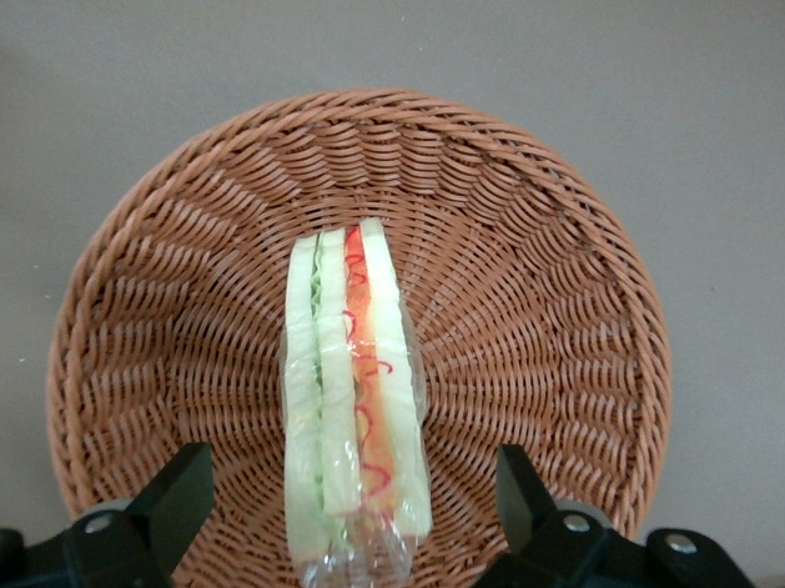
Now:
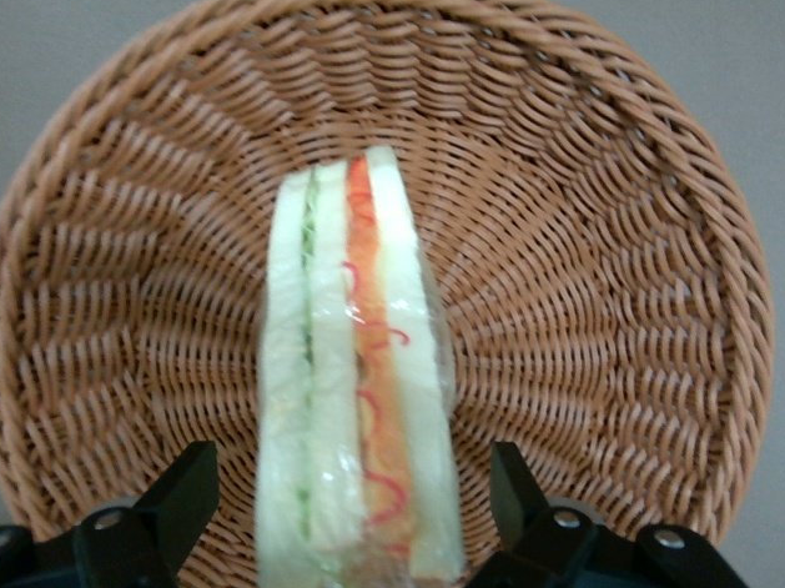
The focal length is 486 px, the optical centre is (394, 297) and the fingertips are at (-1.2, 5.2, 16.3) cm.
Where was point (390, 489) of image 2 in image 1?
[379, 474]
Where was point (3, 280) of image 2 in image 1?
[76, 321]
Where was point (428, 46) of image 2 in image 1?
[408, 146]
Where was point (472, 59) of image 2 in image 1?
[442, 155]
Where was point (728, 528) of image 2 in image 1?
[642, 518]
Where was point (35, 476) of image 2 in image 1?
[89, 479]
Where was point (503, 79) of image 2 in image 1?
[465, 170]
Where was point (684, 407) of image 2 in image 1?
[610, 423]
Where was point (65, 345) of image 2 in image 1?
[115, 373]
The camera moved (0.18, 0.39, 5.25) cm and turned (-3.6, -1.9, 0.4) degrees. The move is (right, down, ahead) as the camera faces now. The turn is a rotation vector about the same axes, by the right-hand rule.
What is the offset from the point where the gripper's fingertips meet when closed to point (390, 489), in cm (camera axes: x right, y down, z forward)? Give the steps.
Same point in image 1: (379, 474)
Lens distortion: small
Corrected for the turn = (379, 474) rotated by (3.6, 1.9, -0.4) degrees = (396, 440)
Disparity in y = 440 − 489 = -49 px
Pixels from centre = 440 − 297 = 143 px
Depth = (focal length × move down − pixels from centre × move ahead) / disparity = (486 × 0.39 − 143 × 5.25) / (-49) = (189.54 − 750.75) / (-49) = -561.21 / (-49) = 11.5 cm
Right of the camera = (x − centre x) × depth / focal length = (390 − 394) × 11.5 / 486 = -0.1 cm
Down from the camera = (y − centre y) × depth / focal length = (489 − 297) × 11.5 / 486 = 4.5 cm
From the fingertips = (right, down, depth) − fingertips = (-0.1, 4.5, 11.5) − (-1.2, 5.2, 16.3) = (1.1, -0.7, -4.8) cm
Between the fingers? maybe
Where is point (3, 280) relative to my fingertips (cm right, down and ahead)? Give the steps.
Same point in image 1: (76, 321)
Lens distortion: small
Corrected for the turn = (76, 321) rotated by (3.6, 1.9, -0.4) degrees = (99, 292)
Disparity in x = 99 − 3 = 96 px
Pixels from centre = 99 − 394 = -295 px
Depth = (focal length × move right − pixels from centre × move ahead) / disparity = (486 × 0.18 − (-295) × 5.25) / 96 = (87.48 − (-1548.75)) / 96 = 1636.23 / 96 = 17.0 cm
Right of the camera = (x − centre x) × depth / focal length = (3 − 394) × 17.0 / 486 = -13.7 cm
Down from the camera = (y − centre y) × depth / focal length = (280 − 297) × 17.0 / 486 = -0.6 cm
From the fingertips = (right, down, depth) − fingertips = (-13.7, -0.6, 17.0) − (-1.2, 5.2, 16.3) = (-12.5, -5.8, 0.7) cm
Between the fingers? no
